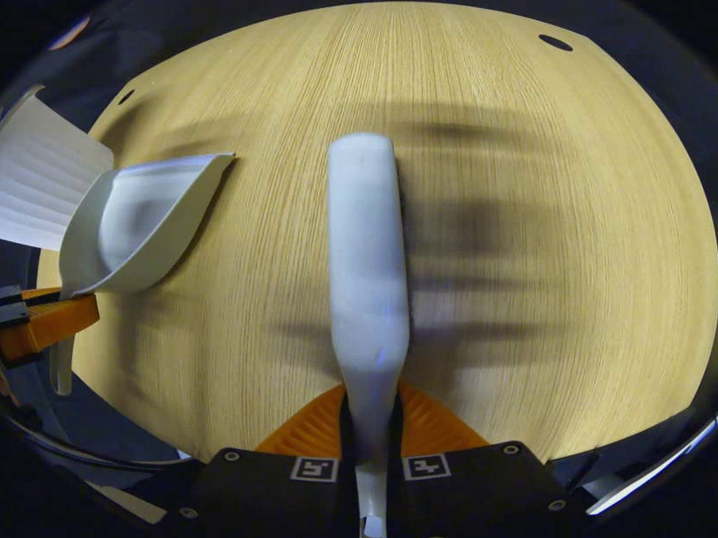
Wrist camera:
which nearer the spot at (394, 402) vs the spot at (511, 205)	spot at (394, 402)
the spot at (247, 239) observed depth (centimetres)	18
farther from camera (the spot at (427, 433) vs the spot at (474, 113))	spot at (474, 113)
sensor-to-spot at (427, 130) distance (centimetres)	17
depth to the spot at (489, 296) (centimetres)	15
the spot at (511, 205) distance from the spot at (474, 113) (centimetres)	9
